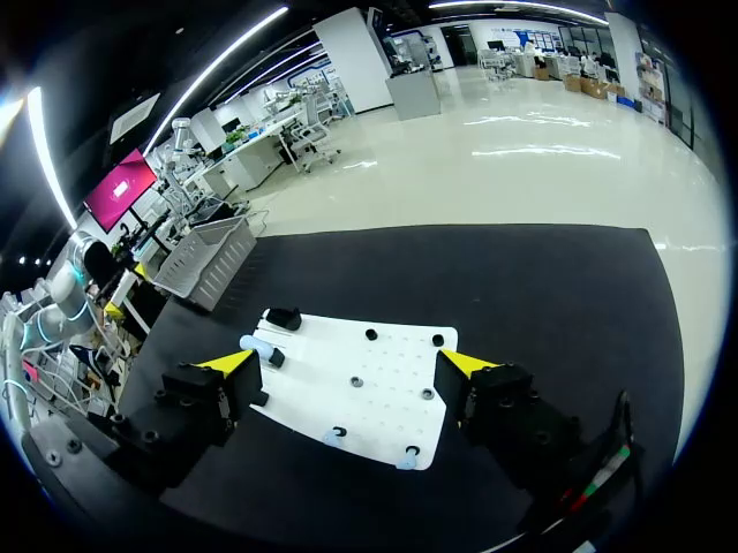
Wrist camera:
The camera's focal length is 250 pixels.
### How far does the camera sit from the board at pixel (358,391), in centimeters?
24.8

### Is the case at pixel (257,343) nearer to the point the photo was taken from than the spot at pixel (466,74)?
Yes.

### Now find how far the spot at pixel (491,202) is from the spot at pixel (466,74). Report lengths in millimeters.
5382

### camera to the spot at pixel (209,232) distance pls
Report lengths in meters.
0.652

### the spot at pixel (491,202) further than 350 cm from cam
No.

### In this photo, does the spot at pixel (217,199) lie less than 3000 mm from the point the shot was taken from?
Yes.

